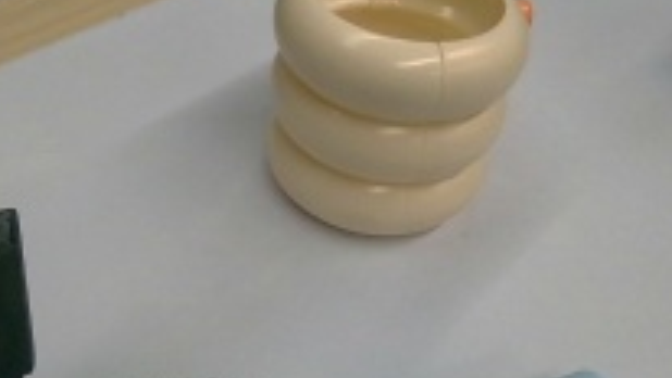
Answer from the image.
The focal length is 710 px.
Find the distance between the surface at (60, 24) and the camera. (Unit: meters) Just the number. 0.445
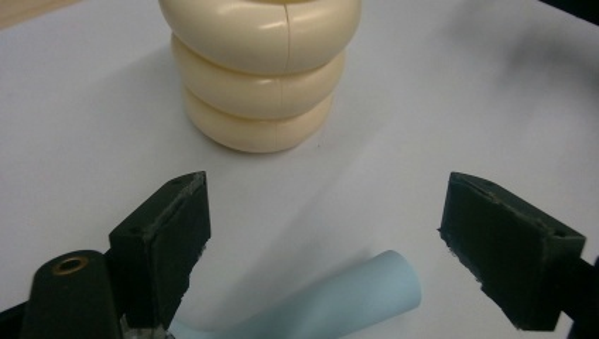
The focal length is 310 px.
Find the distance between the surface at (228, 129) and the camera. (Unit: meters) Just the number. 0.184
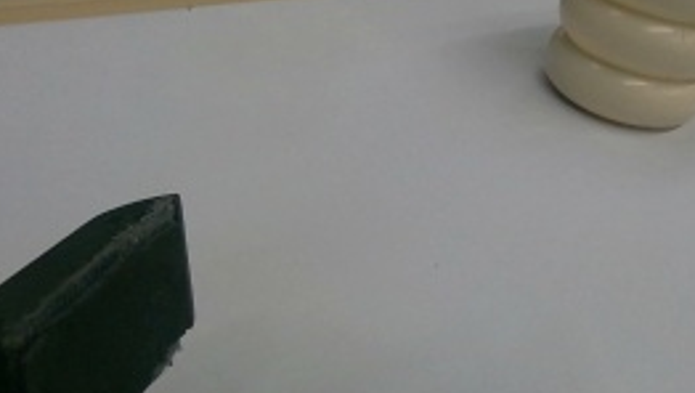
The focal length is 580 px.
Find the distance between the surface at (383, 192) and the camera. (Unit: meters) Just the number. 0.256
